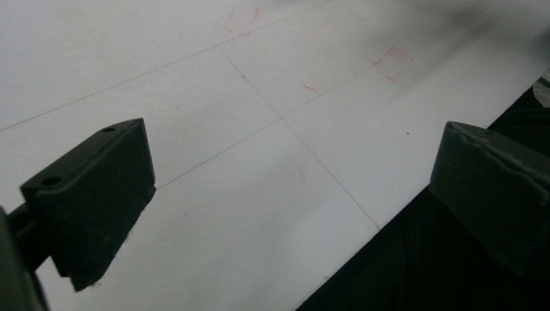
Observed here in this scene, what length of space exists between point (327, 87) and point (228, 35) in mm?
102

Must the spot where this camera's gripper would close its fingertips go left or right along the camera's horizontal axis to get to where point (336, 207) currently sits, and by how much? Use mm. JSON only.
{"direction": "right", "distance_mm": 37}

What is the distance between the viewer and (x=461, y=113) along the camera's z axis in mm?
254

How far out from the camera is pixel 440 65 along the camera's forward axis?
0.923 ft

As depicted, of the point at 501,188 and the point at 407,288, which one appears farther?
the point at 407,288

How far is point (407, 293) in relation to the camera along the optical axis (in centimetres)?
17.4

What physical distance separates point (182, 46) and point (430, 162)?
0.745 feet

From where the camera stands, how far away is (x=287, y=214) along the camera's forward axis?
18.5cm

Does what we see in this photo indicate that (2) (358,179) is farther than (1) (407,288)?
Yes

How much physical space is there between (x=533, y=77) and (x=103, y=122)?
0.41 m

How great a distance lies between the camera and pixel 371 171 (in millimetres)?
210

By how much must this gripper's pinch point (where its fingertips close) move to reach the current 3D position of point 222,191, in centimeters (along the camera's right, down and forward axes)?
(-3.9, 2.8, 7.8)

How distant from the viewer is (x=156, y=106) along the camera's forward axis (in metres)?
0.21

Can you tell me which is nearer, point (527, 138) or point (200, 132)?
point (200, 132)

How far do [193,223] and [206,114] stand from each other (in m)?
0.08

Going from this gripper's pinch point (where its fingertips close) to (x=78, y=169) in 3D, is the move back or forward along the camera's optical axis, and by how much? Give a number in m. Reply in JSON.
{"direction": "back", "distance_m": 0.047}

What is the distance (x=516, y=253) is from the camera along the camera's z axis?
6.4cm

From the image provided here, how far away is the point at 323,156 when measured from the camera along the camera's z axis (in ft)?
0.69

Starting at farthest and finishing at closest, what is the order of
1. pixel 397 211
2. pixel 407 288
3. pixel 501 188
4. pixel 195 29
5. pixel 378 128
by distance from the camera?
pixel 195 29, pixel 378 128, pixel 397 211, pixel 407 288, pixel 501 188

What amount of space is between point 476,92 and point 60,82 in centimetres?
36.0

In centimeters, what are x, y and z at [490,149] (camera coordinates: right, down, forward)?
(5.4, -0.2, 7.0)

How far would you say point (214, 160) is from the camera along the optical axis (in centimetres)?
19.6

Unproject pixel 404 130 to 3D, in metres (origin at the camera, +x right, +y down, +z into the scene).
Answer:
(0.107, -0.021, 0.234)

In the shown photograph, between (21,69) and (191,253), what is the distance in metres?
0.19

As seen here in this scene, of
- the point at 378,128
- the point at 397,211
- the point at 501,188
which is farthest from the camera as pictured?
the point at 378,128

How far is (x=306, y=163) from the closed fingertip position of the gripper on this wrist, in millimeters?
100

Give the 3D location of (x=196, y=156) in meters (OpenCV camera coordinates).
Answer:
(-0.054, 0.000, 0.195)
